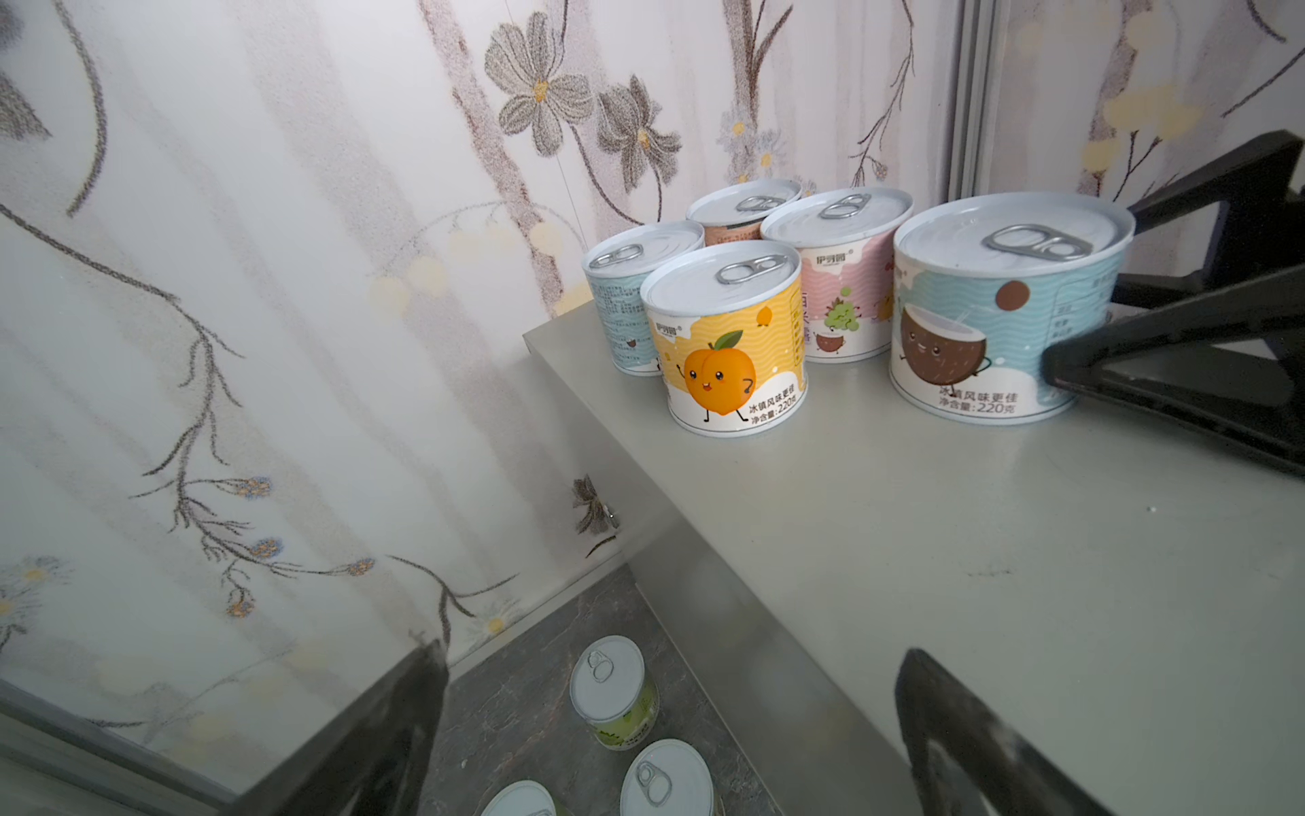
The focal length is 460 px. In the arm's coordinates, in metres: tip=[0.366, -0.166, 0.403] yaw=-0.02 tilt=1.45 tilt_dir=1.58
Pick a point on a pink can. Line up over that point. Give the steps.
Pink can: at (840, 282)
Going straight down, the gripper lands at: (707, 765)
Gap right in the image: about 0.088 m
Gap up in the image: about 0.160 m
Image right, in the arm's axes = (cos(yaw), sin(yaw)) = (cos(-0.02), sin(-0.02)) = (1.000, -0.020)
Image up, in the arm's axes = (-sin(yaw), cos(yaw)) = (0.020, 1.000)
Move = gap right * image right + gap up * image up = 0.088 * (1.000, -0.020) + 0.160 * (0.020, 1.000) = (0.091, 0.158) m
Goal = tip + move = (0.366, -0.166) + (0.091, 0.158) = (0.457, -0.008) m
Distance to move = sqrt(0.091^2 + 0.158^2) = 0.182 m
Already lined up (within 0.02 m)? 0.182 >= 0.02, so no
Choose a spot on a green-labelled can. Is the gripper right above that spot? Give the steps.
Green-labelled can: at (613, 691)
Going straight down, the gripper lands at: (707, 765)
Gap right in the image: about -0.130 m
Gap up in the image: about 0.165 m
Image right, in the arm's axes = (cos(yaw), sin(yaw)) = (cos(-0.02), sin(-0.02)) = (1.000, -0.020)
Image up, in the arm's axes = (-sin(yaw), cos(yaw)) = (0.020, 1.000)
Move = gap right * image right + gap up * image up = -0.130 * (1.000, -0.020) + 0.165 * (0.020, 1.000) = (-0.127, 0.168) m
Goal = tip + move = (0.366, -0.166) + (-0.127, 0.168) = (0.239, 0.002) m
Distance to move = sqrt((-0.127)^2 + 0.168^2) = 0.211 m
Lined up (within 0.02 m)? 0.211 >= 0.02, so no
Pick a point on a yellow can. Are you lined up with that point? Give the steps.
Yellow can: at (731, 346)
Going straight down, the gripper lands at: (707, 765)
Gap right in the image: about 0.031 m
Gap up in the image: about 0.121 m
Image right, in the arm's axes = (cos(yaw), sin(yaw)) = (cos(-0.02), sin(-0.02)) = (1.000, -0.020)
Image up, in the arm's axes = (-sin(yaw), cos(yaw)) = (0.020, 1.000)
Move = gap right * image right + gap up * image up = 0.031 * (1.000, -0.020) + 0.121 * (0.020, 1.000) = (0.033, 0.120) m
Goal = tip + move = (0.366, -0.166) + (0.033, 0.120) = (0.399, -0.046) m
Distance to move = sqrt(0.033^2 + 0.120^2) = 0.124 m
Lined up (within 0.02 m)? 0.124 >= 0.02, so no
